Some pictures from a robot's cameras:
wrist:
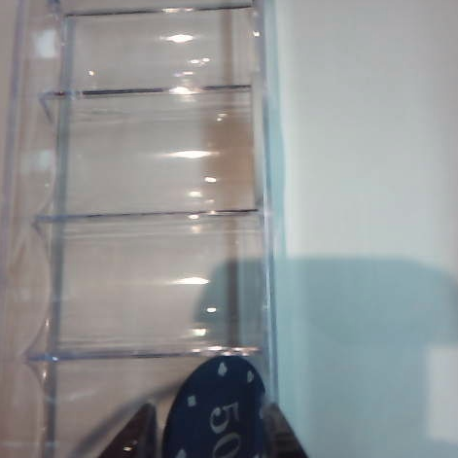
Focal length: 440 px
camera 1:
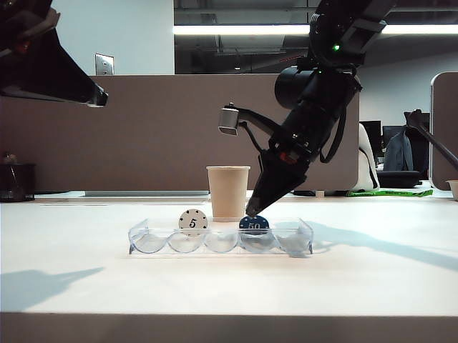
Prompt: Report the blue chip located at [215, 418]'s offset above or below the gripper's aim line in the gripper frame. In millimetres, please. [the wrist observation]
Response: 12 down

